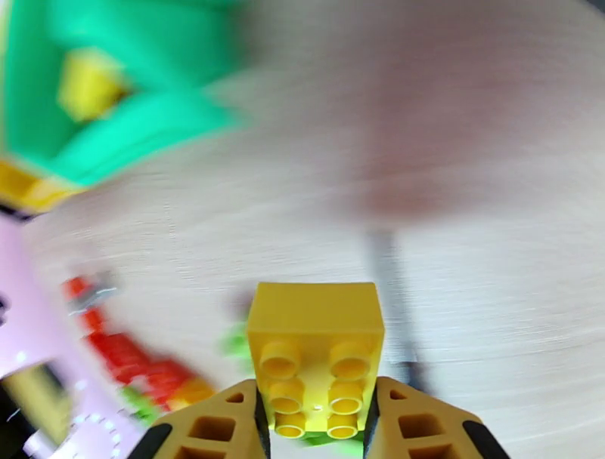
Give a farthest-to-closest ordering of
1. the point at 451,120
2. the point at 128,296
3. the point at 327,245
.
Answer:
the point at 128,296
the point at 327,245
the point at 451,120

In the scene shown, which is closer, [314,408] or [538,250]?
[314,408]

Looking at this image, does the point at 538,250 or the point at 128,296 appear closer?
the point at 538,250

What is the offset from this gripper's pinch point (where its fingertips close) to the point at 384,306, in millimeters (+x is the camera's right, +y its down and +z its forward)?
(30, -18, 51)

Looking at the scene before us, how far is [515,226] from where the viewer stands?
10.3 centimetres

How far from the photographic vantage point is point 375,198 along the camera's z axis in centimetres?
12.2

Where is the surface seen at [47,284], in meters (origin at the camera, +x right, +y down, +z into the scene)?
(-0.484, 0.086, 0.409)

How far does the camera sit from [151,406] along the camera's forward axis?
356 millimetres

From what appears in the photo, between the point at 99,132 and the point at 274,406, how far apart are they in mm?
123

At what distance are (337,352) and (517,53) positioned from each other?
0.111 metres

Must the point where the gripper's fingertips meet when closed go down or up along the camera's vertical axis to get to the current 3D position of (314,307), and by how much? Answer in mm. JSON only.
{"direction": "up", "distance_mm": 32}

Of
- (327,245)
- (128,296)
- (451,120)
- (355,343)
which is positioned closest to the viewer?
(355,343)

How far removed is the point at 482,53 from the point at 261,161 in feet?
0.331

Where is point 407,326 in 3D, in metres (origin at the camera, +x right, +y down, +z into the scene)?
(0.044, 0.042, 0.141)

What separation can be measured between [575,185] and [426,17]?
8.2 cm

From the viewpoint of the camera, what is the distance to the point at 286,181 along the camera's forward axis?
0.134 m

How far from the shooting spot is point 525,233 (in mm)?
102

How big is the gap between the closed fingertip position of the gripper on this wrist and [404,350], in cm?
7.3

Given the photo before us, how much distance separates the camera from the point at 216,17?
0.098 m

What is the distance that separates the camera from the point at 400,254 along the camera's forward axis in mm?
128

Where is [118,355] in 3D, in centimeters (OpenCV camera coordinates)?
(-21.1, 12.8, 27.6)

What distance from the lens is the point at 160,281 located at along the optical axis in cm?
20.7

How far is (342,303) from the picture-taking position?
0.252 feet

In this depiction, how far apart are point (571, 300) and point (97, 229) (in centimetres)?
32.2

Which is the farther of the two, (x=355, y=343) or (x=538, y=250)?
(x=538, y=250)

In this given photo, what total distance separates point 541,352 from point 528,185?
8.6 cm

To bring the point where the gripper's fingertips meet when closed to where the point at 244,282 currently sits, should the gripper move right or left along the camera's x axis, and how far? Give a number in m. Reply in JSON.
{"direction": "left", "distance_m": 0.040}
